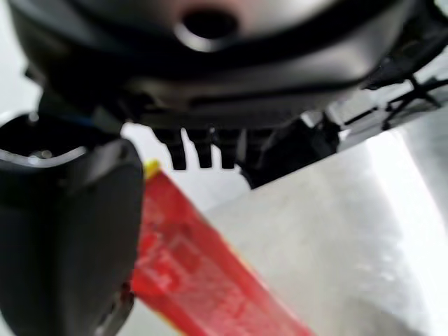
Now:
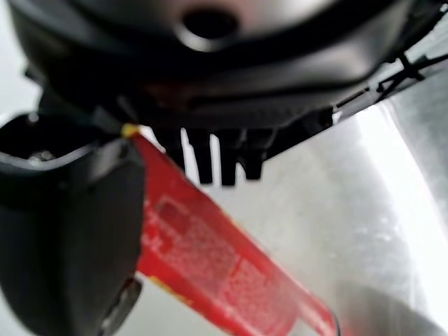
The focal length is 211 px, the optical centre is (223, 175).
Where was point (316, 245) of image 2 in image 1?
[320, 278]
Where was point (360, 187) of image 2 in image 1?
[365, 220]
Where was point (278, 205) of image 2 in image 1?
[283, 230]
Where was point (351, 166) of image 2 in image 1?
[356, 197]
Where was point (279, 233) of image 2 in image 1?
[283, 261]
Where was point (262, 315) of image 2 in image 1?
out of view
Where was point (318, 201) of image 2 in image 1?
[322, 231]
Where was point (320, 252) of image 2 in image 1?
[323, 286]
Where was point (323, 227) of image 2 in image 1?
[327, 260]
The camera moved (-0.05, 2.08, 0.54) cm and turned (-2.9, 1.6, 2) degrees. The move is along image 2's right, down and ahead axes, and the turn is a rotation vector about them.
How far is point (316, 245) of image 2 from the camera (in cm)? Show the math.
In image 1: (320, 278)
Lens distortion: small
Corrected for the turn = (320, 278) rotated by (2.9, -1.6, -2) degrees = (314, 261)
Disparity in y = 261 − 245 = 16 px
Pixels from centre = 261 − 175 = 86 px
Depth = (focal length × move down − pixels from centre × move ahead) ÷ disparity = (211 × 2.08 − 86 × 0.54) ÷ 16 = (438.88 − 46.44) ÷ 16 = 392.44 ÷ 16 = 24.5 cm
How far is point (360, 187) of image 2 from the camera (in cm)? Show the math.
In image 1: (365, 220)
Lens distortion: small
Corrected for the turn = (365, 220) rotated by (2.9, -1.6, -2) degrees = (357, 204)
Disparity in y = 204 − 187 = 17 px
Pixels from centre = 204 − 175 = 29 px
Depth = (focal length × move down − pixels from centre × move ahead) ÷ disparity = (211 × 2.08 − 29 × 0.54) ÷ 17 = (438.88 − 15.66) ÷ 17 = 423.22 ÷ 17 = 24.9 cm
